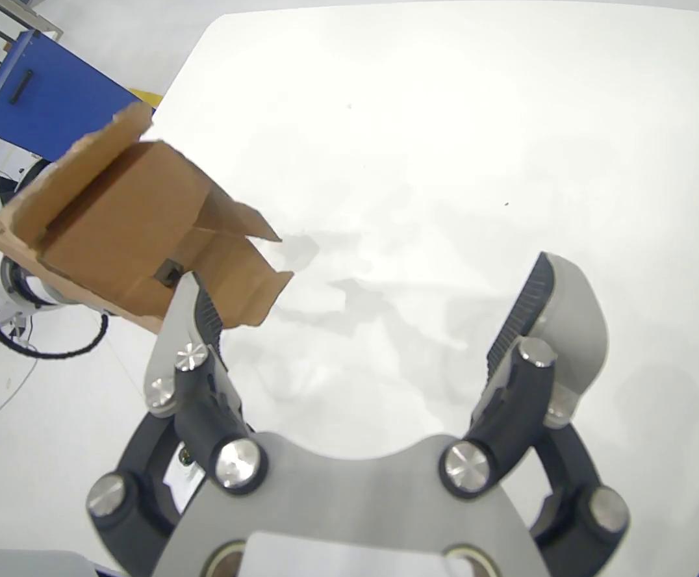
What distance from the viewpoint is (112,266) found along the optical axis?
0.135 metres

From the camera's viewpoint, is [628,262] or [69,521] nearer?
[628,262]

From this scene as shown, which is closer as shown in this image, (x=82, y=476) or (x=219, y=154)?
(x=219, y=154)

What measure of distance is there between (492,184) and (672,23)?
23.4cm

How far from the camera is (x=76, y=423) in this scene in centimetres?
140.4

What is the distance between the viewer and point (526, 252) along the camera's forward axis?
27.8cm

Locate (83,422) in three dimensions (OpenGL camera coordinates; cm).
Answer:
(-117.6, -59.7, -137.9)

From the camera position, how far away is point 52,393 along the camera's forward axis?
1555 mm

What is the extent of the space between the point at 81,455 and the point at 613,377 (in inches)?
73.80

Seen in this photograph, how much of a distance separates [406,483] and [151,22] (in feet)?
12.932

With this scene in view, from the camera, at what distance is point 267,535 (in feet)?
0.181

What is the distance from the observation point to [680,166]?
0.772 ft

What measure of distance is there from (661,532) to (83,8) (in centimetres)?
660.8

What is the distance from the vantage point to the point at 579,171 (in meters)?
0.270

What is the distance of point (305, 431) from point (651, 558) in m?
0.284

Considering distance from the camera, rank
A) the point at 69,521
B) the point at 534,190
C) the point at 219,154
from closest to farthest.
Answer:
1. the point at 534,190
2. the point at 219,154
3. the point at 69,521

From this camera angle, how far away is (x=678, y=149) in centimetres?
23.8

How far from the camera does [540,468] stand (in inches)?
9.76

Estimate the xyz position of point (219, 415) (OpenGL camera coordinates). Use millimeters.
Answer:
(-30, -30, -76)

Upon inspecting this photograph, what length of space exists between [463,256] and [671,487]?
220 mm

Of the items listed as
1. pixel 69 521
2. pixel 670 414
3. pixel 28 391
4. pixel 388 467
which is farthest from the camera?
pixel 28 391

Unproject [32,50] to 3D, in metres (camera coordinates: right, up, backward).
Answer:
(-1.152, 0.847, -0.931)

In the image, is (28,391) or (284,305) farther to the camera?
(28,391)
